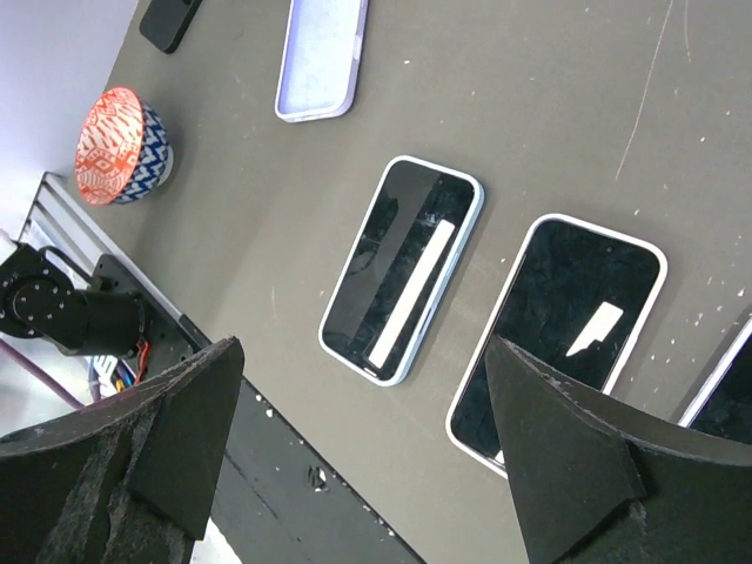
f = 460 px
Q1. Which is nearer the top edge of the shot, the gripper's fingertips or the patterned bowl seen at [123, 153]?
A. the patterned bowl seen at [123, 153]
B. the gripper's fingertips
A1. A

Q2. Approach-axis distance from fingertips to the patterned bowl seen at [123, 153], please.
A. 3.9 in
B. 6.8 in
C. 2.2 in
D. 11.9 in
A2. D

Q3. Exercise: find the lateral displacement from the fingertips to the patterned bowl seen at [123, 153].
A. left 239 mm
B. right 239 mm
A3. A

